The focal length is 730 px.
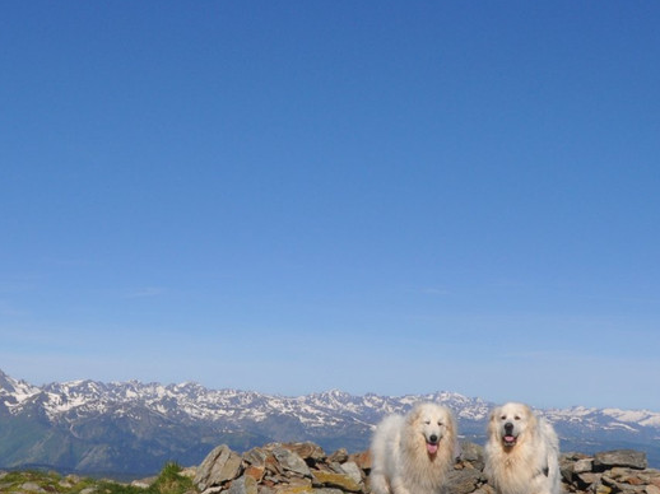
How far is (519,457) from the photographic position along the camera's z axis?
18.2 m

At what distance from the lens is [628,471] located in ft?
72.2

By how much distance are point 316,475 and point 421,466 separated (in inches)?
202

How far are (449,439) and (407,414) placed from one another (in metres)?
1.65

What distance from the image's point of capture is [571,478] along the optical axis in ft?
76.2

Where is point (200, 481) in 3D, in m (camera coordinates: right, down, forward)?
(-3.80, 6.99, 20.48)

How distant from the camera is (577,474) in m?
23.0

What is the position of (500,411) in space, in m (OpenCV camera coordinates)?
(4.37, 4.40, 18.84)

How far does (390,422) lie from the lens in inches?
817

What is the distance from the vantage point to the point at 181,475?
23541 mm

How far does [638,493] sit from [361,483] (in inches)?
324

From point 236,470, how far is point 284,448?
114 inches

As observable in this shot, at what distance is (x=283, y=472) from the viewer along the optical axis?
2174 cm

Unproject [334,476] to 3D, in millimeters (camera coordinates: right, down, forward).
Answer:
(117, 7572, 22955)

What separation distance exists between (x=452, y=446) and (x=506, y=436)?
5.01ft

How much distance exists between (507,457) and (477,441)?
7.93m

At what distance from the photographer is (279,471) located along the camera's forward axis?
21.7 metres

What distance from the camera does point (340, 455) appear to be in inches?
1016
